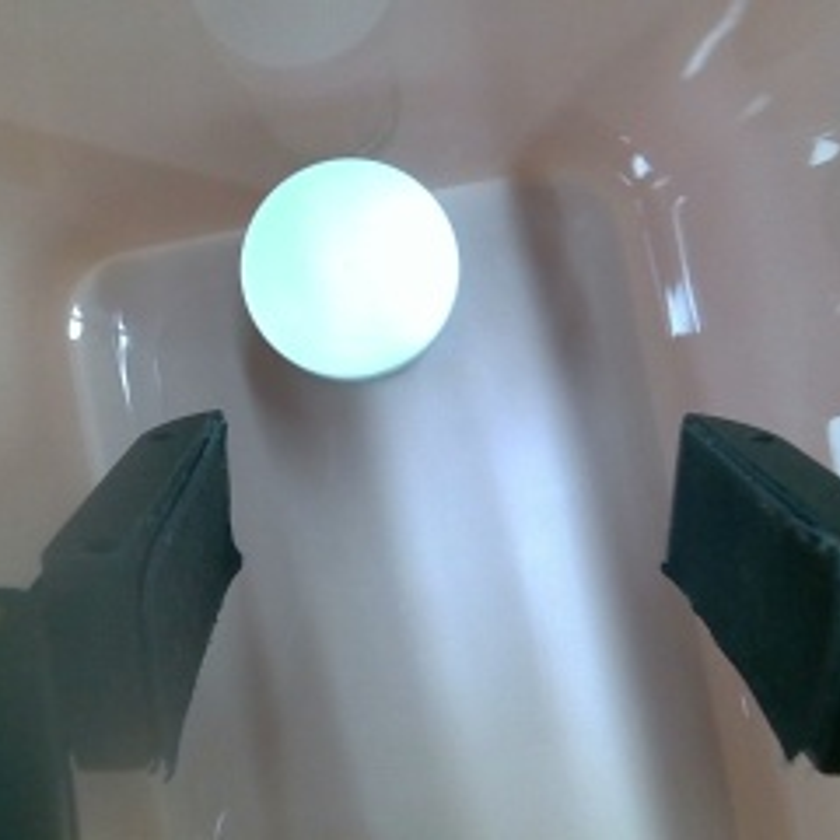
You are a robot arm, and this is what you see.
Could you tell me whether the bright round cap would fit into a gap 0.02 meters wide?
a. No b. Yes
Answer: a
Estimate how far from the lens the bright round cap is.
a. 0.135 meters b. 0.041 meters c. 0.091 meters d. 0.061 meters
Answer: a
